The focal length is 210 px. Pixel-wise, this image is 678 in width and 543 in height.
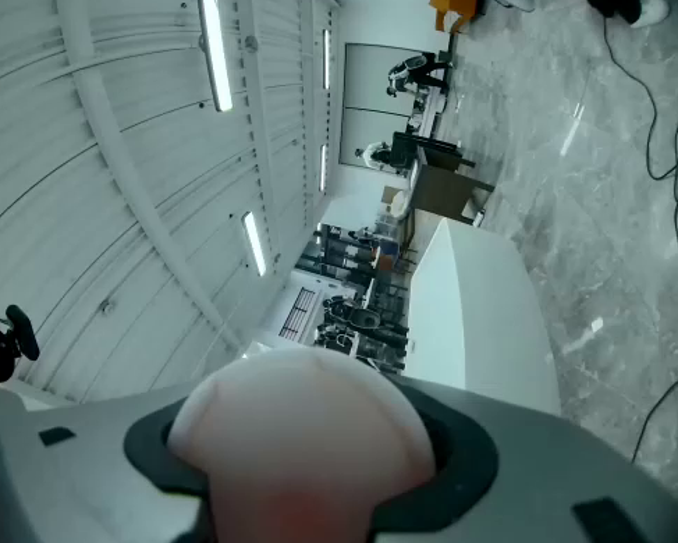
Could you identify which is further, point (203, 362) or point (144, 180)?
point (203, 362)

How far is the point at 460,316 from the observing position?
89.1 centimetres

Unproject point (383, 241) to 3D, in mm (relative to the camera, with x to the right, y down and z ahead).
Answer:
(975, -648, 4595)

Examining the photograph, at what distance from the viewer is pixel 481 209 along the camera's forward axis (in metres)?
1.979

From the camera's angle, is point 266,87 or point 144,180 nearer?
point 144,180

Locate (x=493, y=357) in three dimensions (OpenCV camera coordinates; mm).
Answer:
(642, 342, 754)

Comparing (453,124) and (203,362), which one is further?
(453,124)

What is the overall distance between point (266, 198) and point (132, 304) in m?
2.457

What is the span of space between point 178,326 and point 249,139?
263.2cm

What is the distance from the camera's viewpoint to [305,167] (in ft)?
14.927

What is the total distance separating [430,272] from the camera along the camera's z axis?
1517mm

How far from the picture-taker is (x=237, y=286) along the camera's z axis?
3157 mm

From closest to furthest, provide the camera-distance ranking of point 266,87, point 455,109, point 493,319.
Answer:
point 493,319, point 266,87, point 455,109

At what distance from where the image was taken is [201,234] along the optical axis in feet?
6.928

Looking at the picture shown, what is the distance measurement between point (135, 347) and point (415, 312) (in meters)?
2.668

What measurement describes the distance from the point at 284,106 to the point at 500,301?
393.7cm

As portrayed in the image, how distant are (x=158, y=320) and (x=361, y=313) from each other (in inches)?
105.74

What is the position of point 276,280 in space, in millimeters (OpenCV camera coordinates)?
(-1396, 205, 4566)

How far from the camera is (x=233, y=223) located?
2.642 metres

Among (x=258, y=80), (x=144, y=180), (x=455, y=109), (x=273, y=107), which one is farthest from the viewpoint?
(x=455, y=109)

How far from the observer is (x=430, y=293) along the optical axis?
4.611 ft

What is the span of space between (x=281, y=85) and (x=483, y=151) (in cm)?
306.8

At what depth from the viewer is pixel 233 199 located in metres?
2.499
